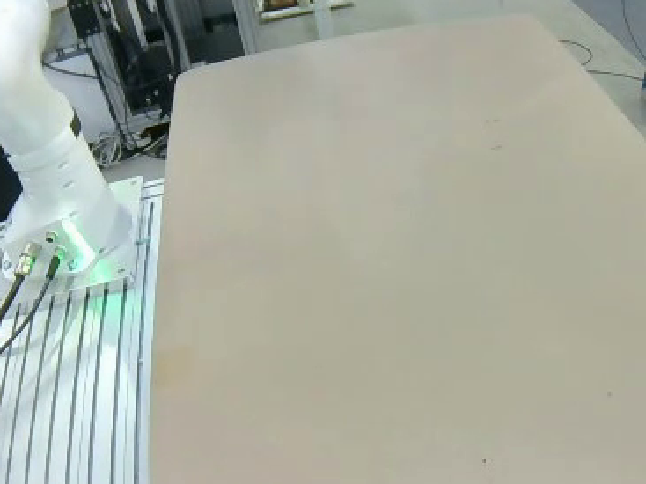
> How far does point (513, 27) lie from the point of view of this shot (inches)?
38.5 in
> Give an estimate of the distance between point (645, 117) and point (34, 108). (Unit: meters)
2.284 m
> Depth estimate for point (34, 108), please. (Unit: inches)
28.8 in
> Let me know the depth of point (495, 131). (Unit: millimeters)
767 mm
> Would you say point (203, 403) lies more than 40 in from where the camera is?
no
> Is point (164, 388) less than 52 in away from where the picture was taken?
yes
